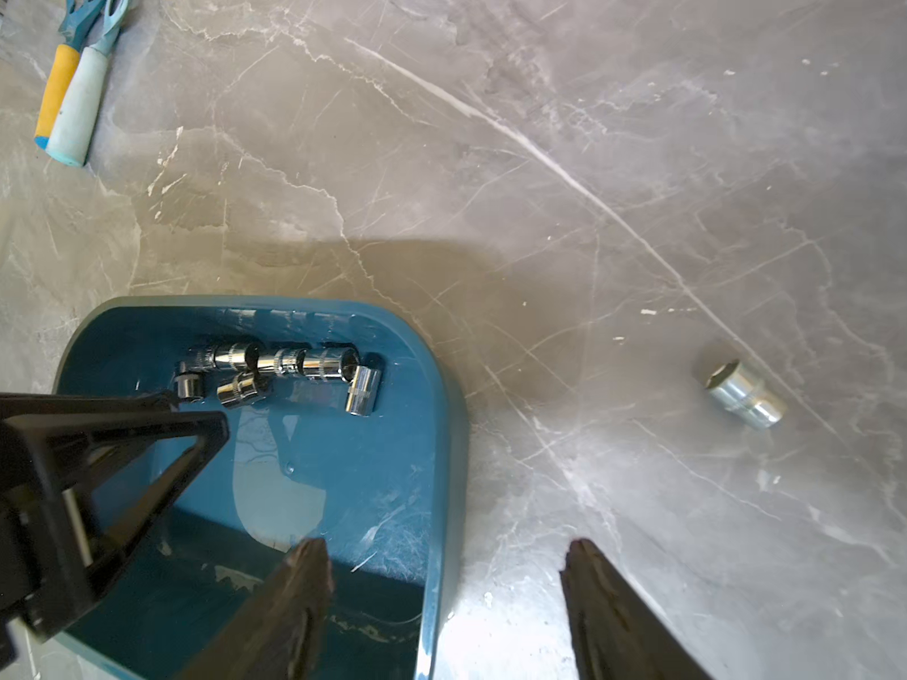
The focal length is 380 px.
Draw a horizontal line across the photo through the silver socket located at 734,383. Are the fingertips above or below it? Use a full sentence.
In the photo, the fingertips are below the silver socket located at 734,383.

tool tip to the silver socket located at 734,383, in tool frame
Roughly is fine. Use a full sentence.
In the tool frame, the silver socket located at 734,383 is offset from the fingertips by 12 cm right, 1 cm up and 7 cm forward.

